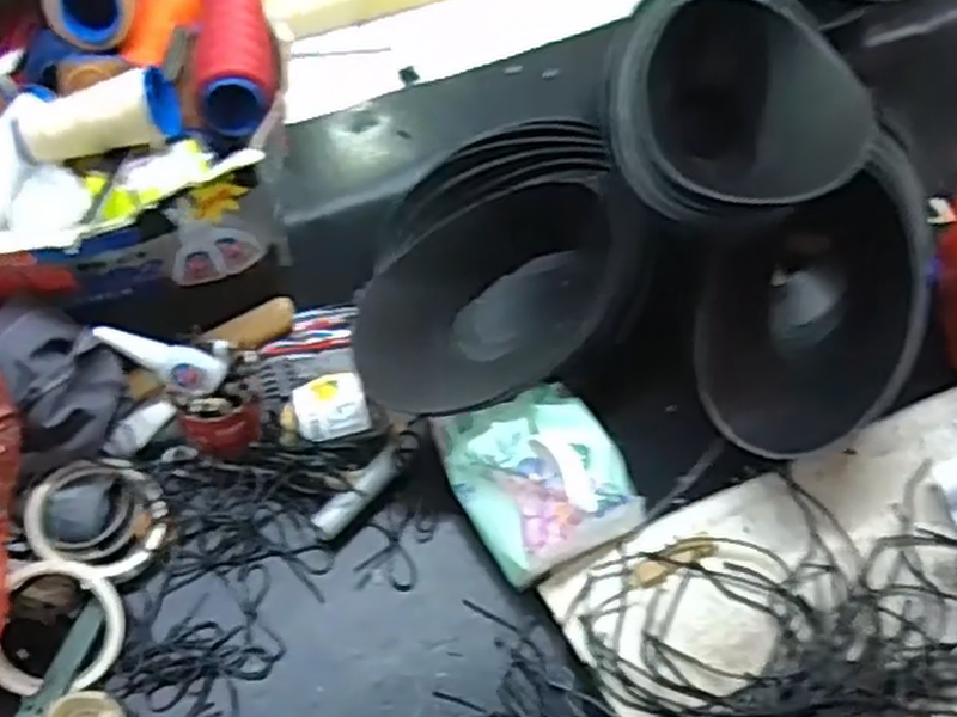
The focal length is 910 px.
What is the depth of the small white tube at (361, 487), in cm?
65.3
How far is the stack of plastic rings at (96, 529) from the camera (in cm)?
65.1
